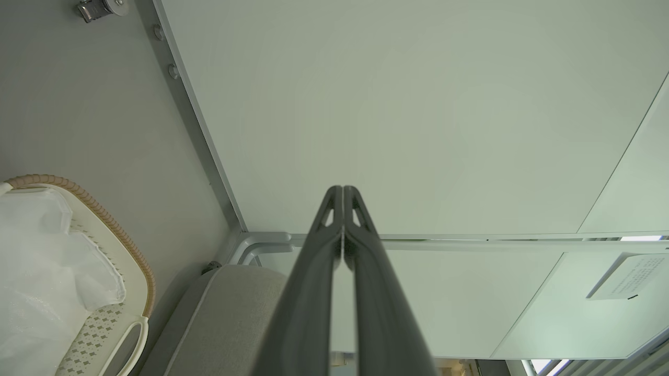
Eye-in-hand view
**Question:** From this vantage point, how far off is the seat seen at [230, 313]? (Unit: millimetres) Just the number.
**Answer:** 582

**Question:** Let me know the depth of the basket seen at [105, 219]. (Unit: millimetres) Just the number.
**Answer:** 350

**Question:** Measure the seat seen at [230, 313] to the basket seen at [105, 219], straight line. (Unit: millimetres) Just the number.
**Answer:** 352

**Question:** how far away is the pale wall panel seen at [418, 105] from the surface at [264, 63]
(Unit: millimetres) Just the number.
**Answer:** 371

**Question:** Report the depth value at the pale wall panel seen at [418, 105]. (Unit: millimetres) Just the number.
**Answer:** 608

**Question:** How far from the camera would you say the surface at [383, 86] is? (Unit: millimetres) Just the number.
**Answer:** 593

